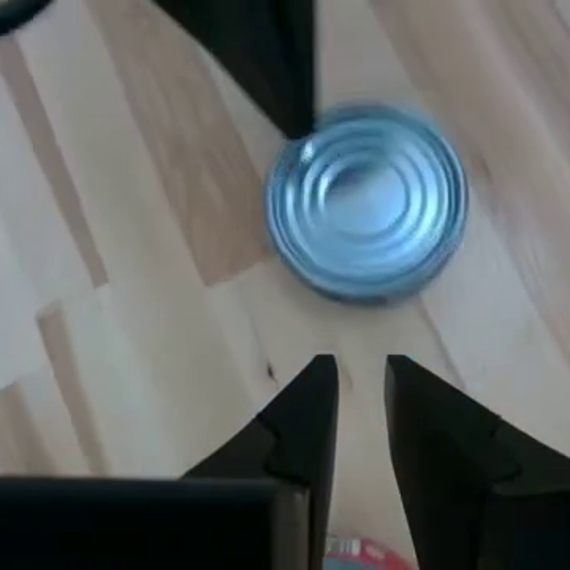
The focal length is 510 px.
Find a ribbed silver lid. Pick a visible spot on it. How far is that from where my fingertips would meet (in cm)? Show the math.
Where the fingertips would meet: at (364, 376), depth ≈ 10.9 cm
Ribbed silver lid: at (366, 182), depth ≈ 23.7 cm
Forward = object depth − fingertip depth = 23.7 − 10.9 = 12.8 cm
Right of the fingertips ≈ 1.3 cm
Down from the fingertips ≈ -6.7 cm
Total distance = √(forward² + right² + down²) = √(12.8² + 1.3² + (-6.7)²) = 14.5 cm
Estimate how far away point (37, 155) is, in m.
0.273
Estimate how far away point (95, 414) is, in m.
0.248
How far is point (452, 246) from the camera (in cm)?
23.0
